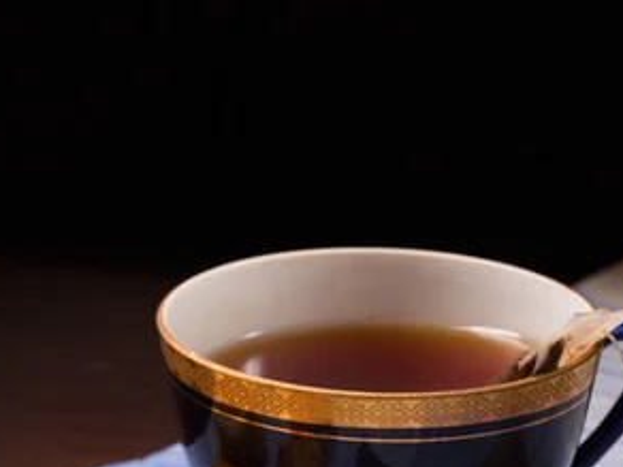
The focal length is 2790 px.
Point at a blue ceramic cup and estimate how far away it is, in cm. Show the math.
Position in the image: (380, 455)
Endpoints: (180, 416), (594, 463)
Span in the image = sqrt((594 - 180)^2 + (463 - 416)^2) = 417 px
Actual span: about 9.2 cm
Depth = focal length * actual span / span in the image = 2790 * 9.2 / 417 = 61.6 cm
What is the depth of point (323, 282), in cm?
67.6
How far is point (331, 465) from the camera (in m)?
0.606
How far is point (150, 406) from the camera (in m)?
0.810
